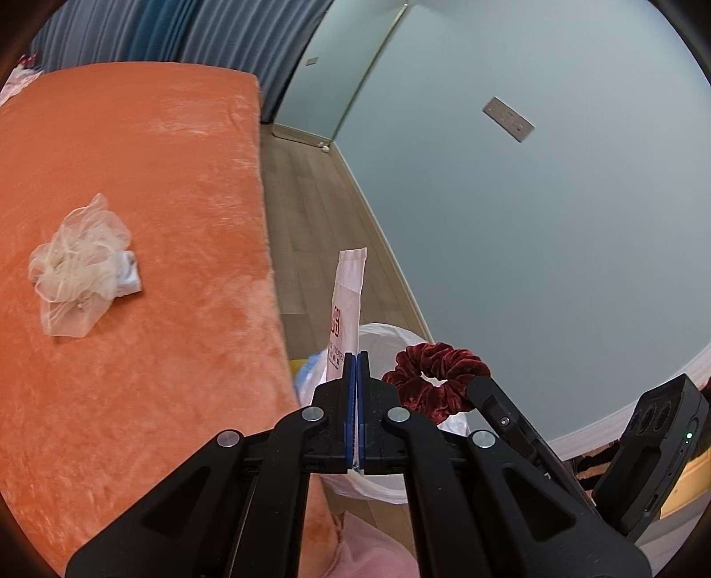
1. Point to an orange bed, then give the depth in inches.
x=156, y=178, 15 in
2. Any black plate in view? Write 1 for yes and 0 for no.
0
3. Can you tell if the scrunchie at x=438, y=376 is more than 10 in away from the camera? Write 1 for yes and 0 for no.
0
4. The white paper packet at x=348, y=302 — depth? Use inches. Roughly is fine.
approx. 5 in
